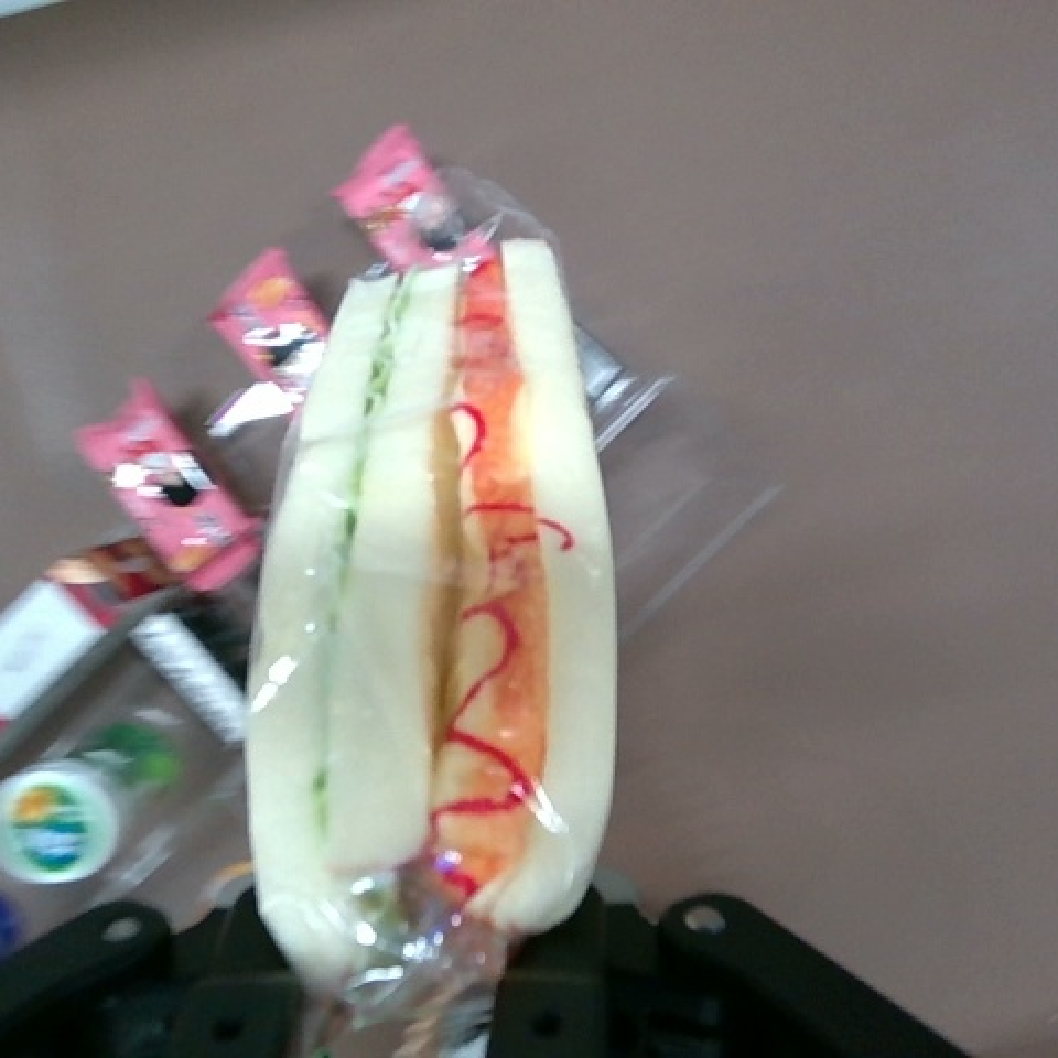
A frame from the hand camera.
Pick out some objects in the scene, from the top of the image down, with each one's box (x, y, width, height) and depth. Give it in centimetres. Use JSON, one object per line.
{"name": "pink candy wrapper", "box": [333, 126, 159, 145], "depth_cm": 47.1}
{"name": "pink candy wrapper", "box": [207, 249, 121, 143], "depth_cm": 47.8}
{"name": "pink candy wrapper", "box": [77, 379, 183, 212], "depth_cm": 48.9}

